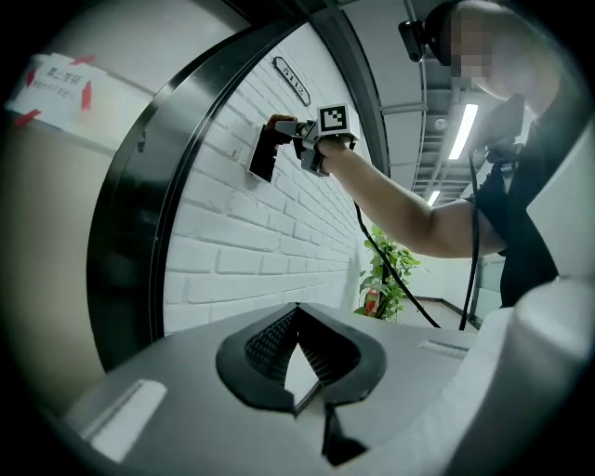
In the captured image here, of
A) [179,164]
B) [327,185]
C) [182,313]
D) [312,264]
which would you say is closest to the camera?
[179,164]

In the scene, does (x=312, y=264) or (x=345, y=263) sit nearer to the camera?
(x=312, y=264)

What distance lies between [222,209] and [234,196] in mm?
44

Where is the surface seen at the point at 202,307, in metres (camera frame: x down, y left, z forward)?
(0.149, 0.202, 0.245)

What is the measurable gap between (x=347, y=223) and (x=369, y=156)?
1.501 meters

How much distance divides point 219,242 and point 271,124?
0.319 m

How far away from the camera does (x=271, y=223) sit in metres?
0.404

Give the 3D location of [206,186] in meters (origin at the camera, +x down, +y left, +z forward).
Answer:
(-0.103, 0.184, 0.246)

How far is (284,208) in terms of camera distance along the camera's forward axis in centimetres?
44.7

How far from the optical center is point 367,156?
180.4 cm

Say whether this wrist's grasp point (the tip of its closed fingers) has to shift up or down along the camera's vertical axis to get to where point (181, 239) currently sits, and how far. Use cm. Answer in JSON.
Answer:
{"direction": "up", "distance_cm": 4.9}

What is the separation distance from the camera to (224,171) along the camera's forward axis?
0.896 ft

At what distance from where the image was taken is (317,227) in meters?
0.648

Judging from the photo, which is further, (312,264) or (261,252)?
(312,264)

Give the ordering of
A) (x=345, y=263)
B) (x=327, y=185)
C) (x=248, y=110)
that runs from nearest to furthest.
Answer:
(x=248, y=110) → (x=327, y=185) → (x=345, y=263)

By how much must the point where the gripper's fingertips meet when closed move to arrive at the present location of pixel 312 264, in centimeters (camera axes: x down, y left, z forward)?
(7.3, -6.0, 52.1)

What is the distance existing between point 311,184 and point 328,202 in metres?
0.189

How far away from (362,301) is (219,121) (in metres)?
2.378

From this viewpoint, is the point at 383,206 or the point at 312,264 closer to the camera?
the point at 383,206

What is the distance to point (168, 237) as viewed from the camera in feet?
0.613

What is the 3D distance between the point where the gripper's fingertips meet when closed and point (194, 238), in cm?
24.6

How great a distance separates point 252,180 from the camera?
338 millimetres

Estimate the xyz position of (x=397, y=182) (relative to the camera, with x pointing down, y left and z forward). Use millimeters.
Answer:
(-1346, -2460, 2921)

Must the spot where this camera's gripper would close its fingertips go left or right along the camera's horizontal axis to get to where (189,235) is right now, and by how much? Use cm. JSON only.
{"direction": "left", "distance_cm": 21.3}

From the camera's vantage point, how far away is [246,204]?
1.085ft

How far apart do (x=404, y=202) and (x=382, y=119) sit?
245.7cm

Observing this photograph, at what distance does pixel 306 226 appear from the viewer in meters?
0.566
